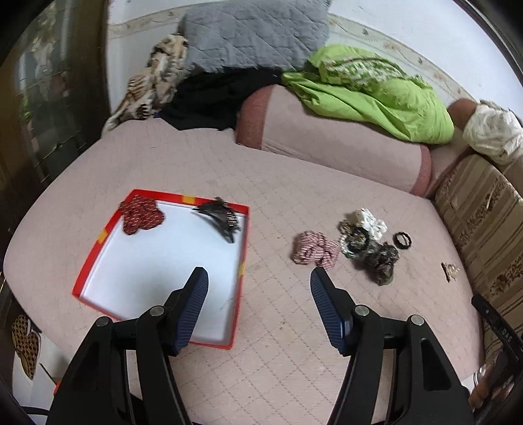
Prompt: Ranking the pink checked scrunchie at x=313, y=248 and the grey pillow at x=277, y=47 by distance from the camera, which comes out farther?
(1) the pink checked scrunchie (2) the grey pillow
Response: 2

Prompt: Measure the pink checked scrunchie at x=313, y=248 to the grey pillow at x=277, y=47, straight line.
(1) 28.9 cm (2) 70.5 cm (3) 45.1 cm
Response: 2

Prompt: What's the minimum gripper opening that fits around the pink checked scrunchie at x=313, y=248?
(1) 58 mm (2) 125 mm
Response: 1

